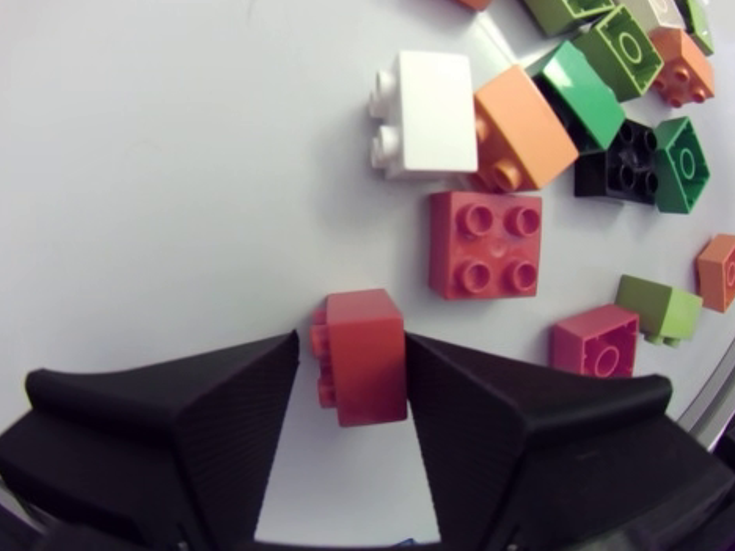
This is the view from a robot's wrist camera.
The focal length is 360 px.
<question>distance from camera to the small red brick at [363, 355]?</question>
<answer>86 mm.</answer>
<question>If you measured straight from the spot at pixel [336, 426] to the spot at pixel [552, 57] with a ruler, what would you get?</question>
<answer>145 mm.</answer>
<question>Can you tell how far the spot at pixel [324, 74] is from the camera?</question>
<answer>103 mm.</answer>
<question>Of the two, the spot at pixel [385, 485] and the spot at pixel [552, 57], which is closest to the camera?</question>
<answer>The spot at pixel [552, 57].</answer>
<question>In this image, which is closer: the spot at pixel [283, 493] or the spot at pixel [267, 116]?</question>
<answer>The spot at pixel [267, 116].</answer>
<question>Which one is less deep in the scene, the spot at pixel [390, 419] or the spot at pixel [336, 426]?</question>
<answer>The spot at pixel [390, 419].</answer>
